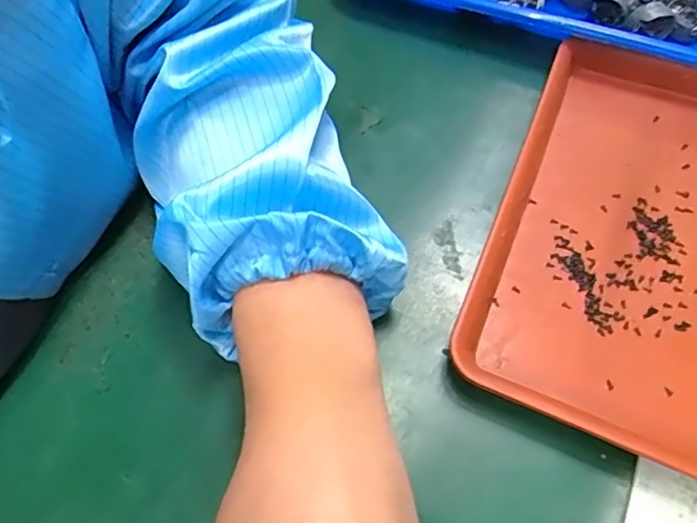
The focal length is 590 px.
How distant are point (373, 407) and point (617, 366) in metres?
0.127

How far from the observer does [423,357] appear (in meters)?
0.299

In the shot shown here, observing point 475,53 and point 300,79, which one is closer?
point 300,79

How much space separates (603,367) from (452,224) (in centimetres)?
10.3

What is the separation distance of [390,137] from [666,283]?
0.173 metres

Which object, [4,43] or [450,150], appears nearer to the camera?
[4,43]

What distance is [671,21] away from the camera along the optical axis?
14.60 inches

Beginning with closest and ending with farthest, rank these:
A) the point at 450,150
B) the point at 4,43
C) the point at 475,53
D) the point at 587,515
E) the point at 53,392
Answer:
the point at 4,43 → the point at 587,515 → the point at 53,392 → the point at 450,150 → the point at 475,53

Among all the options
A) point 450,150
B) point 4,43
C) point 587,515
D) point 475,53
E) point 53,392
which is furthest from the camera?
point 475,53

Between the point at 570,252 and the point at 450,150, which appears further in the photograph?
the point at 450,150

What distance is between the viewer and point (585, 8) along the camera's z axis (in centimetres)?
38.6

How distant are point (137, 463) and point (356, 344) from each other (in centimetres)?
12.2

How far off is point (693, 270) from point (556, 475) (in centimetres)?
12.9

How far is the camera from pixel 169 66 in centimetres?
26.8

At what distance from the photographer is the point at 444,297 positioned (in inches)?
12.25

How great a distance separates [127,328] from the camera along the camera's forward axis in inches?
12.27

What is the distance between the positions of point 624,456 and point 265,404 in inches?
6.43

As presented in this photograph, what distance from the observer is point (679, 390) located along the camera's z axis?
0.928 ft

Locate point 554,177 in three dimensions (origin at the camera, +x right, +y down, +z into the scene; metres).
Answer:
(0.119, -0.049, 0.337)

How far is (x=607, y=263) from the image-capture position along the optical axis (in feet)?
1.018

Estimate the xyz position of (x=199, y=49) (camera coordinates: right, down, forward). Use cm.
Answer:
(-7.2, -10.2, 27.4)

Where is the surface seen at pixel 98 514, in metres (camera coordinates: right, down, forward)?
(-0.112, 0.112, 0.278)

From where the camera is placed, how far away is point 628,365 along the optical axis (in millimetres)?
289
